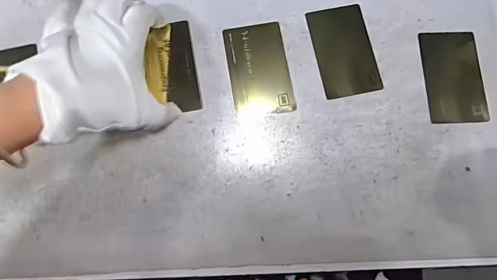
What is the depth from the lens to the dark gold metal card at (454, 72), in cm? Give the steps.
Edges: (447, 32), (461, 123)
Physical size parallel to the image plane ~ 8.4 cm
Apparent size = sqrt((461 - 447)**2 + (123 - 32)**2) = 92 px
Focal length ~ 360 px
Distance = focal length * physical size / apparent size = 360 * 8.4 / 92 = 32.9 cm
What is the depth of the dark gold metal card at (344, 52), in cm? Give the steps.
Edges: (331, 8), (354, 95)
Physical size parallel to the image plane ~ 8.2 cm
Apparent size = sqrt((354 - 331)**2 + (95 - 8)**2) = 90 px
Distance = focal length * physical size / apparent size = 360 * 8.2 / 90 = 32.8 cm
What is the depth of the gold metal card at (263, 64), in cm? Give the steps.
Edges: (252, 25), (266, 115)
Physical size parallel to the image plane ~ 8.1 cm
Apparent size = sqrt((266 - 252)**2 + (115 - 25)**2) = 91 px
Distance = focal length * physical size / apparent size = 360 * 8.1 / 91 = 32.0 cm
